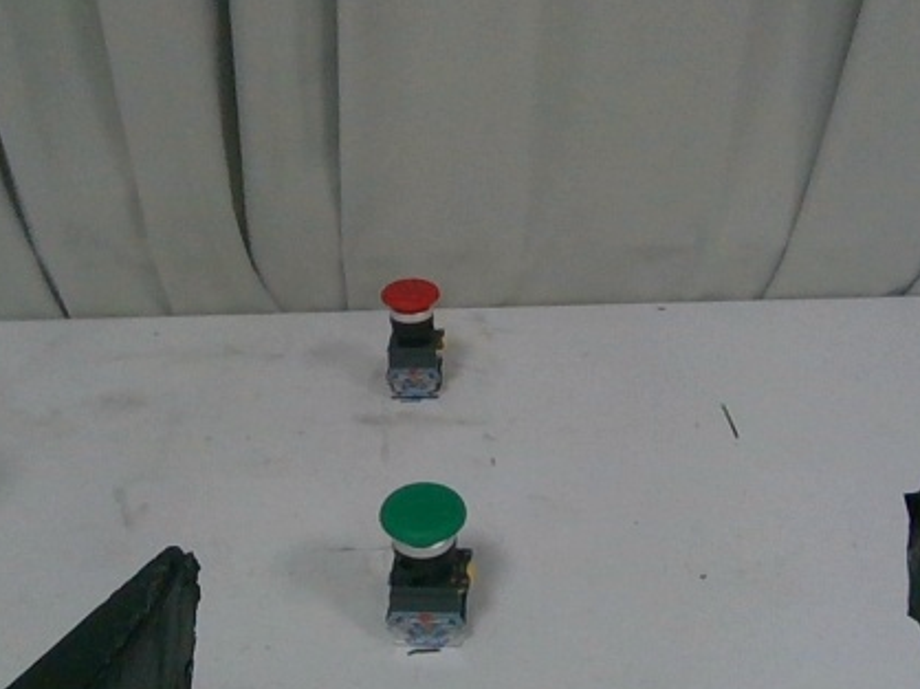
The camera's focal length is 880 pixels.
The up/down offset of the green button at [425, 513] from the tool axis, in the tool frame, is 185 mm down.
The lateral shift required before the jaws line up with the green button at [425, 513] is 18 mm left.
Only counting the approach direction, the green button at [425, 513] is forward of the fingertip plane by 224 mm.
